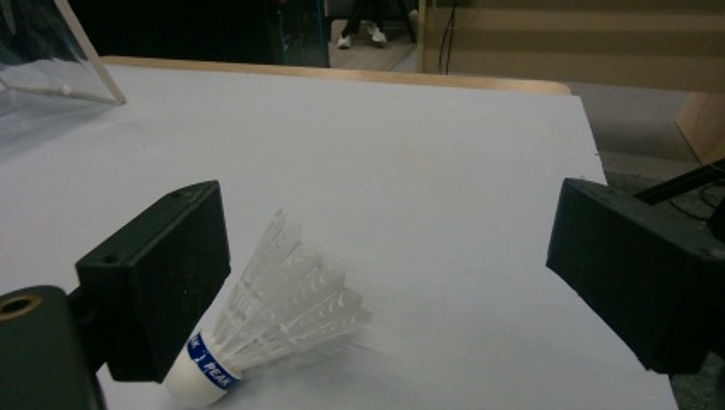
Depth reading at the point at 151,38? [centimetres] Spell it out.
One hundred thirty-one centimetres

Depth of the point at 60,36 from the viewer? [centimetres] Spell it out.
Thirty-nine centimetres

What is the direct line distance between the point at 453,281 and the point at 151,38? [centimetres] Spell it out.
One hundred fifty-one centimetres

Okay, the point at 565,333 versus the point at 351,123: which one's closer to the camera?
The point at 565,333

Could you estimate how far the point at 347,316 is from the camera? [centimetres] Spell it out.
Eighteen centimetres

Measure how far the point at 351,123 and the point at 565,333 are from each other. [centimetres] Spell it out.
Twenty-five centimetres

